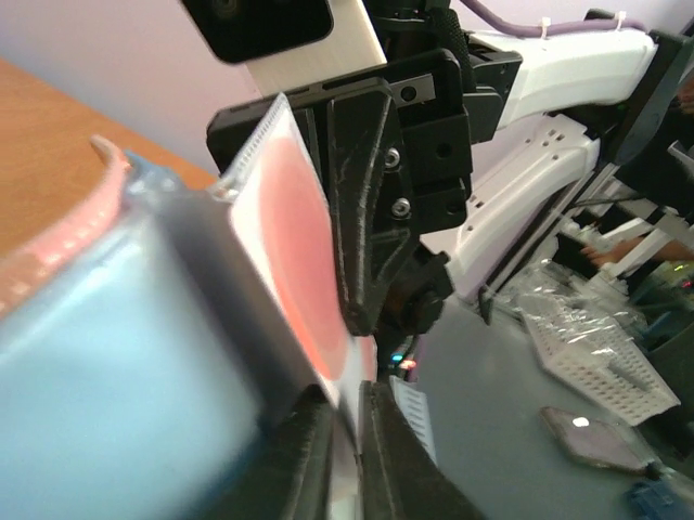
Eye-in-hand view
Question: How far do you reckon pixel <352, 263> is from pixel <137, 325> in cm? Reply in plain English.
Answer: Measured point to point, pixel <352, 263> and pixel <137, 325> are 5.8 cm apart.

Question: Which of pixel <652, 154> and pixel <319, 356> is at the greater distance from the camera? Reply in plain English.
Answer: Of pixel <652, 154> and pixel <319, 356>, the one sitting further away is pixel <652, 154>.

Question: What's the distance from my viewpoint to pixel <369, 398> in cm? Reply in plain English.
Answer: The camera sees pixel <369, 398> at a depth of 8.4 cm.

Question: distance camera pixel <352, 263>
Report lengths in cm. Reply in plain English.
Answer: Measured from the camera, pixel <352, 263> is 10.8 cm away.

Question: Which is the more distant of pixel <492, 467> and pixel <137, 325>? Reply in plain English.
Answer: As for pixel <492, 467> and pixel <137, 325>, the farther away is pixel <492, 467>.

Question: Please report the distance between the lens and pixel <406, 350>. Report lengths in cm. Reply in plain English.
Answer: The depth of pixel <406, 350> is 46.8 cm.

